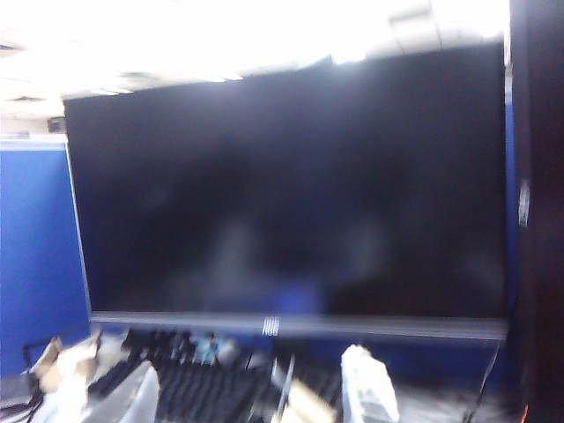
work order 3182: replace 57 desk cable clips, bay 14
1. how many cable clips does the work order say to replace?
it says to replace 57 desk cable clips.
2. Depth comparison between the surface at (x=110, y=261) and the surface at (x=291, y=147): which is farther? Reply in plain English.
Between the surface at (x=110, y=261) and the surface at (x=291, y=147), the more distant from the lens is the surface at (x=110, y=261).
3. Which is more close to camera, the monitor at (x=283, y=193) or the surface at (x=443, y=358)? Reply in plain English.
In the comparison between the monitor at (x=283, y=193) and the surface at (x=443, y=358), the closer to the camera is the monitor at (x=283, y=193).
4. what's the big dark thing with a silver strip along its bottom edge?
it's a monitor that looks switched off.
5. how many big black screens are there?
just one
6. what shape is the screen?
a wide rectangle
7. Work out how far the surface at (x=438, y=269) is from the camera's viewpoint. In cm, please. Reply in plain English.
Relative to the camera, the surface at (x=438, y=269) sits at a depth of 52.0 cm.
